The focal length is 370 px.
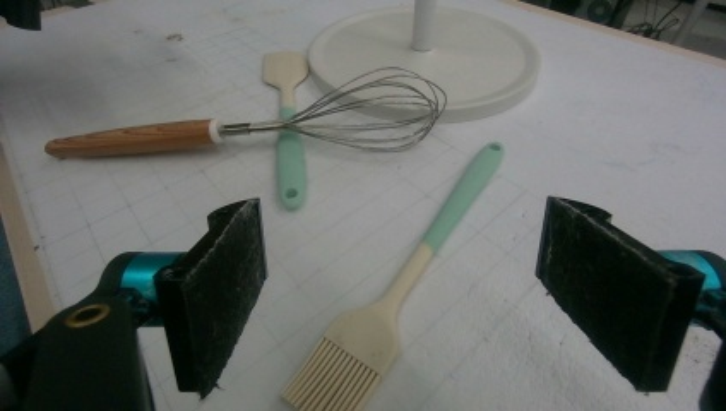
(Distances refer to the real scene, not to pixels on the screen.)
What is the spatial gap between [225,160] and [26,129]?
17.3cm

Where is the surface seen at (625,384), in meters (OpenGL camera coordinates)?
(0.108, -0.074, -0.152)

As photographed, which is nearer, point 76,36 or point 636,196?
point 636,196

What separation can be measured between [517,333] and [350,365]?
0.077m

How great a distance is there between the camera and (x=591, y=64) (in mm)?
336

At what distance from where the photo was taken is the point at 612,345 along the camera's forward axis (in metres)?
0.075

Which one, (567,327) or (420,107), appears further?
(420,107)

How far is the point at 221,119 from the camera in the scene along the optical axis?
0.290 m

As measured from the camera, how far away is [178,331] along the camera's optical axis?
0.063m

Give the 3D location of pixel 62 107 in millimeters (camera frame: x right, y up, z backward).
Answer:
(-253, 82, -309)

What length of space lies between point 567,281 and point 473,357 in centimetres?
8.6

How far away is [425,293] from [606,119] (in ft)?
0.690

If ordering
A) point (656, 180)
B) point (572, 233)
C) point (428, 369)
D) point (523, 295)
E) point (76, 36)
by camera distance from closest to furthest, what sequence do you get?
point (572, 233)
point (428, 369)
point (523, 295)
point (656, 180)
point (76, 36)

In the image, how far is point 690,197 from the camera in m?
0.221

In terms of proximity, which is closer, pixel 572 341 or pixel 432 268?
pixel 572 341

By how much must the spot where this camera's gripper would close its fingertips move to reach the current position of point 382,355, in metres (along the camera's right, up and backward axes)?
(-0.001, -0.056, -0.043)

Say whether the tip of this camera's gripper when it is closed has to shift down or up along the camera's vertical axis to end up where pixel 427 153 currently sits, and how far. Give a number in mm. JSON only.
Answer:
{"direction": "up", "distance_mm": 42}

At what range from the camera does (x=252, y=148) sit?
0.264m

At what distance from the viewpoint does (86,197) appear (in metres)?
0.235

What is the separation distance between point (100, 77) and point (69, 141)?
4.85 inches

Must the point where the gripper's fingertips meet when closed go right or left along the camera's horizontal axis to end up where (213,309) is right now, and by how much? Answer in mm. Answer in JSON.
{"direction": "left", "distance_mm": 37}

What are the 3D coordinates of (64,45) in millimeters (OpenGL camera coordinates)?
(-320, 170, -395)

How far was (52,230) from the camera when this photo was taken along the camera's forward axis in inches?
8.53

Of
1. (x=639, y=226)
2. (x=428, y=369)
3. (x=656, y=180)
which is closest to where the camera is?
(x=428, y=369)

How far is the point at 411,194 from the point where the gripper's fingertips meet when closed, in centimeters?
11.9

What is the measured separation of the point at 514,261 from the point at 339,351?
0.102 m

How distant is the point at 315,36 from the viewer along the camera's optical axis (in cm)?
39.1
